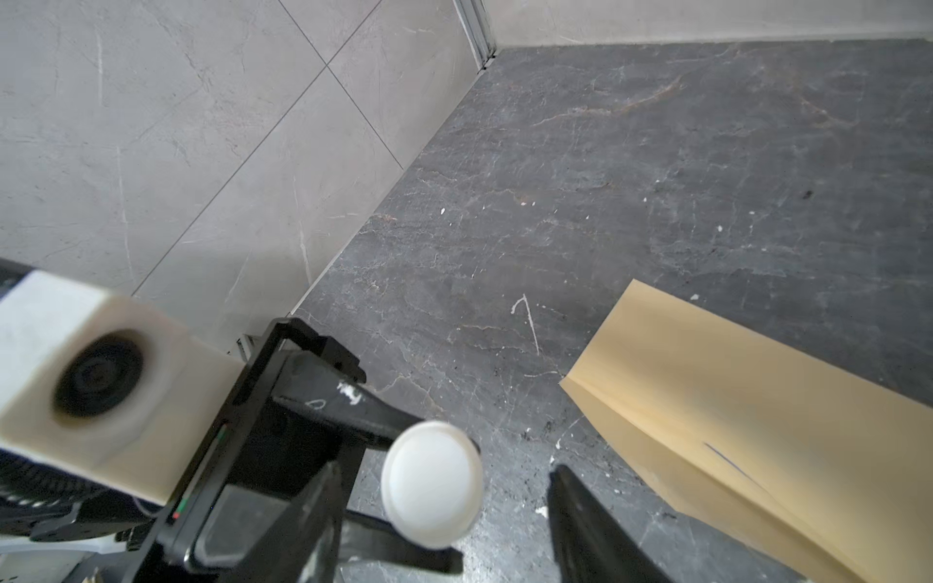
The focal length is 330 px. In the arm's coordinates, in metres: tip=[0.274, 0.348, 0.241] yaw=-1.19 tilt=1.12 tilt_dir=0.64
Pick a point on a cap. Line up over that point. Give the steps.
Cap: pixel (431, 485)
Spot straight below the gripper: (442, 478)
Error right in the image ~ 0.008 m, ignoring height (the point only appears left of the landing spot because of the viewpoint)
Error up in the image ~ -0.003 m
Image right, in the arm's axes = (cos(yaw), sin(yaw)) = (cos(-1.19), sin(-1.19)) = (0.372, -0.928)
Image up, in the arm's axes = (-sin(yaw), cos(yaw)) = (0.928, 0.372)
Move = error right * image right + error up * image up = 0.008 * (0.372, -0.928) + (-0.003) * (0.928, 0.372) = (0.000, -0.009) m
Target = tip + move = (0.274, 0.348) + (0.000, -0.009) = (0.274, 0.339) m
Length of the move = sqrt(0.000**2 + (-0.009)**2) = 0.009 m
Lined up before the move (within 0.02 m)? 0.009 < 0.02, so yes
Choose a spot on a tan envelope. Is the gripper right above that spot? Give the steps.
Tan envelope: pixel (757, 403)
Spot straight below the gripper: (442, 478)
Error right in the image ~ 0.141 m
Error up in the image ~ 0.056 m
Image right, in the arm's axes = (cos(yaw), sin(yaw)) = (cos(-1.19), sin(-1.19)) = (0.372, -0.928)
Image up, in the arm's axes = (-sin(yaw), cos(yaw)) = (0.928, 0.372)
Move = error right * image right + error up * image up = 0.141 * (0.372, -0.928) + 0.056 * (0.928, 0.372) = (0.104, -0.110) m
Target = tip + move = (0.274, 0.348) + (0.104, -0.110) = (0.378, 0.238) m
Length of the move = sqrt(0.104**2 + (-0.110)**2) = 0.151 m
Lined up (within 0.02 m)? 0.151 >= 0.02, so no
